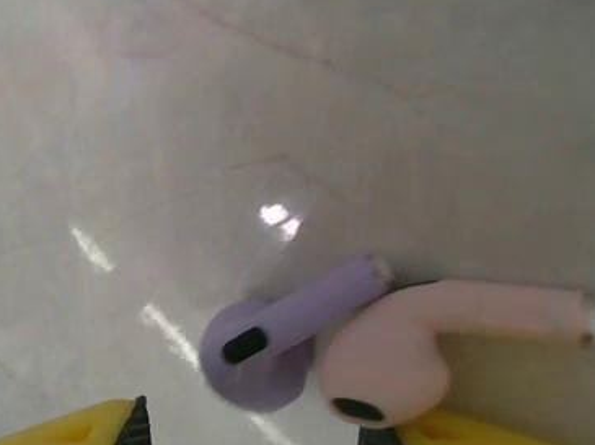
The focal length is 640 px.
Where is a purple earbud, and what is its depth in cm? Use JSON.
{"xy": [276, 336], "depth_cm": 8.6}
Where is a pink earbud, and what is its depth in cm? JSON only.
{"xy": [431, 344], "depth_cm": 7.9}
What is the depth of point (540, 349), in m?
0.077
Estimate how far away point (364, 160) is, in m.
0.082
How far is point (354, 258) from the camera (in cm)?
8.7
